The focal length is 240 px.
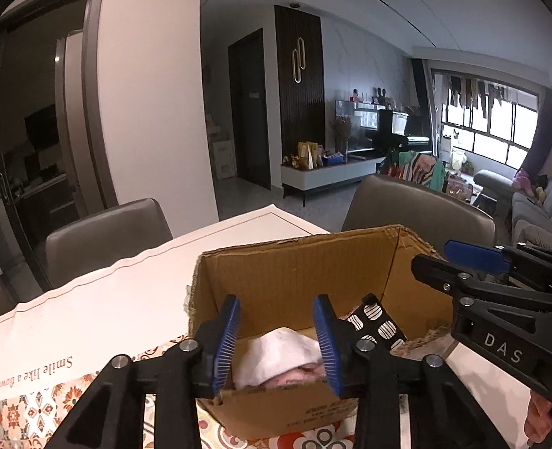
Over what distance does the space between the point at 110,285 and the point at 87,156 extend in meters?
1.015

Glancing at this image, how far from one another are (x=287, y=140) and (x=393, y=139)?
180.2 centimetres

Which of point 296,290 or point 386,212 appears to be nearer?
point 296,290

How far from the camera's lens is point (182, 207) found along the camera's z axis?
131.0cm

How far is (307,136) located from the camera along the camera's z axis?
2.566 meters

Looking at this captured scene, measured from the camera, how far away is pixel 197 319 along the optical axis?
6.03 inches

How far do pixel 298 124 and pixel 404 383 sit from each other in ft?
8.719

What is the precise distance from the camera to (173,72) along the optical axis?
98.3 centimetres

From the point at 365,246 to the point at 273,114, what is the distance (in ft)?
8.101

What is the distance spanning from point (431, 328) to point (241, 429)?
20.9 centimetres

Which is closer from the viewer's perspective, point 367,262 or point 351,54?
point 367,262

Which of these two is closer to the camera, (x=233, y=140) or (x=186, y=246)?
(x=186, y=246)

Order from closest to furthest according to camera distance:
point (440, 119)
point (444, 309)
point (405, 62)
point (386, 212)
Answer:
point (444, 309) < point (386, 212) < point (405, 62) < point (440, 119)

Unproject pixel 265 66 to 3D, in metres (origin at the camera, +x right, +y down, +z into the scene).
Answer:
(-0.114, -1.746, 2.193)

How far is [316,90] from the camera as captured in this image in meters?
2.386

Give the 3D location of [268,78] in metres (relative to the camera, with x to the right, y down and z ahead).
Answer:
(-0.084, -1.587, 2.238)

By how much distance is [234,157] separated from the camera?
342.5cm

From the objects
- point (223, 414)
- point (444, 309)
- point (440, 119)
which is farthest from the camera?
point (440, 119)

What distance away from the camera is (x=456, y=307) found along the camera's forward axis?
7.9cm

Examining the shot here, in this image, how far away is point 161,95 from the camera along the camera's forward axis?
39.47 inches

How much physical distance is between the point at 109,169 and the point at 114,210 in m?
0.727

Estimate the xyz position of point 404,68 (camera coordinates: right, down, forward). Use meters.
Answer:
(2.304, -2.876, 3.145)

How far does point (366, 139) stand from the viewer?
3.068 m
